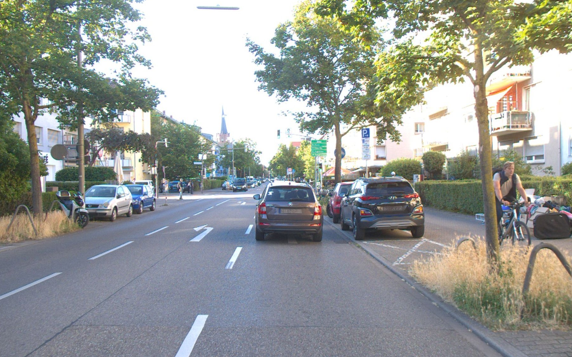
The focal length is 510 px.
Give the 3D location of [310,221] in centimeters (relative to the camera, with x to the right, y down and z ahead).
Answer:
(58, 97, 1203)

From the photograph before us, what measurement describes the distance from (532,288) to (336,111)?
17305 millimetres

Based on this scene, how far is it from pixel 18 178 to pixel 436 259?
19.3 meters

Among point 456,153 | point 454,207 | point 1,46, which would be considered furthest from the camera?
point 456,153

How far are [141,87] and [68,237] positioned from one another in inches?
236

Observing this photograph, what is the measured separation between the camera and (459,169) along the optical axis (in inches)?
1357

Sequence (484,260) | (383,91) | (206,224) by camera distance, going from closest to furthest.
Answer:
(484,260) < (383,91) < (206,224)

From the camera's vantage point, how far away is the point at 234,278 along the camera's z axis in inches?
313

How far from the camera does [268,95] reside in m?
25.9

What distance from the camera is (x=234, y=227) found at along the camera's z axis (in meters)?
16.5

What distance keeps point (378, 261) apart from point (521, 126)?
23.3m

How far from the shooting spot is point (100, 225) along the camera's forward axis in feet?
64.7

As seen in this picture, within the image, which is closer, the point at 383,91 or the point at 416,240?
the point at 383,91

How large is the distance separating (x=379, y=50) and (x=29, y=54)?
27.9 feet

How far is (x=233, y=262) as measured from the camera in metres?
9.37

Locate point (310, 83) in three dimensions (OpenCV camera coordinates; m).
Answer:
(1.04, -3.92, 22.16)

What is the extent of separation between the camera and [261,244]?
12.5 m

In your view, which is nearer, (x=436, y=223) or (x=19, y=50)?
(x=19, y=50)

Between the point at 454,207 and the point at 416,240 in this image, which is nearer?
the point at 416,240

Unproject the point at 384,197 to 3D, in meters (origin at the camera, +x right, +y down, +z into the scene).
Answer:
(2.49, 0.47, 12.97)

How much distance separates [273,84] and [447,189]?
8.74 metres

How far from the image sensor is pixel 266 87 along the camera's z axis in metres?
23.7

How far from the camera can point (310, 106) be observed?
2668 centimetres
